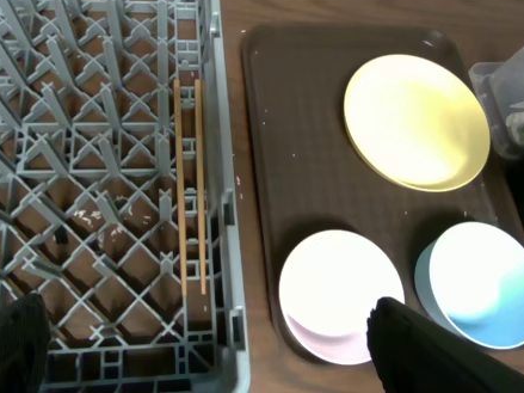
If the photo were flipped horizontally, which side would the light blue bowl located at (479, 287) be on, right or left? Left
Which half of the photo would you search to find the light blue bowl located at (479, 287), right or left? Right
